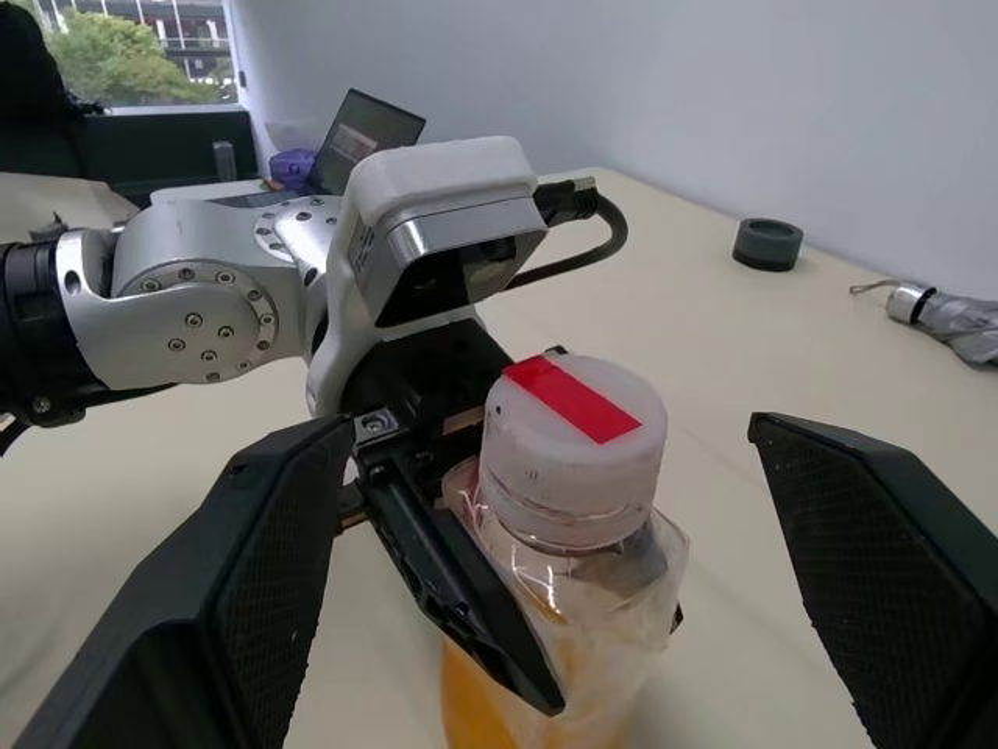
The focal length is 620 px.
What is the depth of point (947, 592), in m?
0.061
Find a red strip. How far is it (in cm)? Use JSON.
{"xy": [538, 375], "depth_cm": 15.1}
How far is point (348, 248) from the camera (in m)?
0.160
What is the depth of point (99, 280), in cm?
21.1
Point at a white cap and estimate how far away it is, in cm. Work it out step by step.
Position in the image: (559, 487)
Endpoints: (484, 441), (660, 461)
Span in the image = √((660 - 484)² + (461 - 441)²) = 177 px
Real span ≈ 3.9 cm
Depth = focal length · real span / span in the image = 620 · 3.9 / 177 = 13.7 cm
